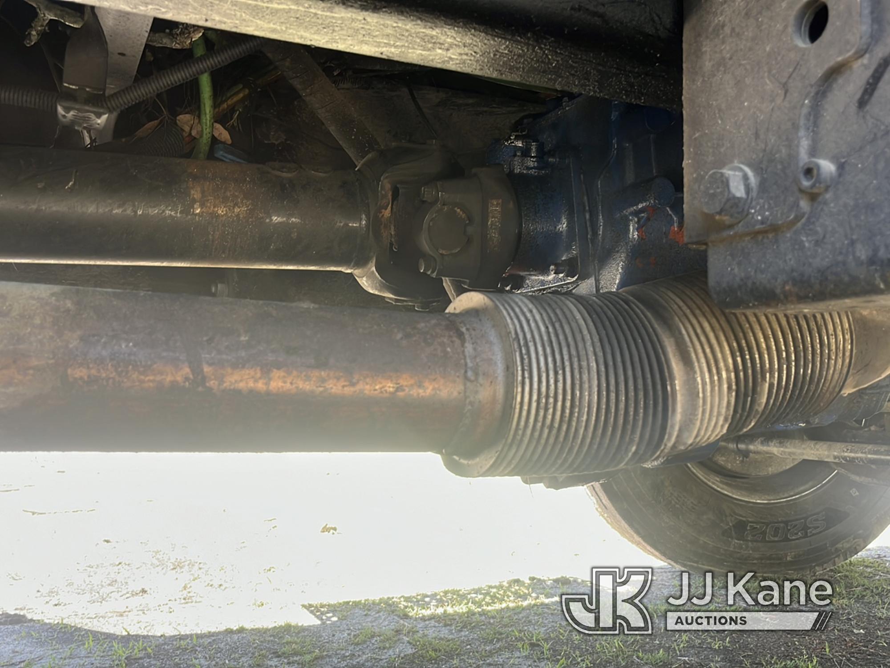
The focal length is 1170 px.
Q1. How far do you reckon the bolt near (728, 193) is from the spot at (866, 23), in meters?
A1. 0.110 meters

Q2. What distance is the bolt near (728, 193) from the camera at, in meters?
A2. 0.637 meters

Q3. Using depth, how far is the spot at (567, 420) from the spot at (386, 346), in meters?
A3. 0.132 meters

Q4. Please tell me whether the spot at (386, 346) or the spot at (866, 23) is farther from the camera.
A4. the spot at (386, 346)

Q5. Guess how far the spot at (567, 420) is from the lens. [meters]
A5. 0.733 meters

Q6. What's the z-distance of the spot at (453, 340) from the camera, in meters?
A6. 0.702 meters

